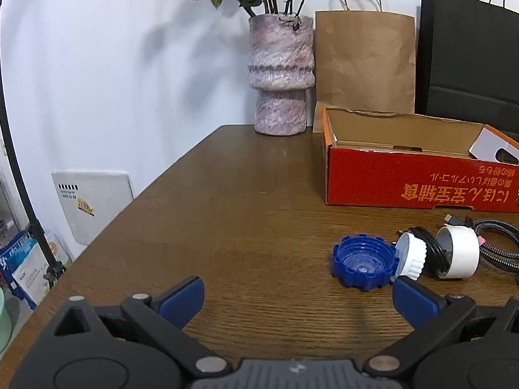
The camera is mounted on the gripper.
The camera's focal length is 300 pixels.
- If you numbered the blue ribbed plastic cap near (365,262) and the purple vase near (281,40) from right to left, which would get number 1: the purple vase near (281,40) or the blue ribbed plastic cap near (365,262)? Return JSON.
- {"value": "the blue ribbed plastic cap"}
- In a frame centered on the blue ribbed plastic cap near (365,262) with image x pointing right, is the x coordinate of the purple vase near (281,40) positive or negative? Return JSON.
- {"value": "negative"}
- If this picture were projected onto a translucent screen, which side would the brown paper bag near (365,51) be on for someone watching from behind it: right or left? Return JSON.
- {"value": "left"}
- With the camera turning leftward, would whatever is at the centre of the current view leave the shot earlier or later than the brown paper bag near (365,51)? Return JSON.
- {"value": "later"}
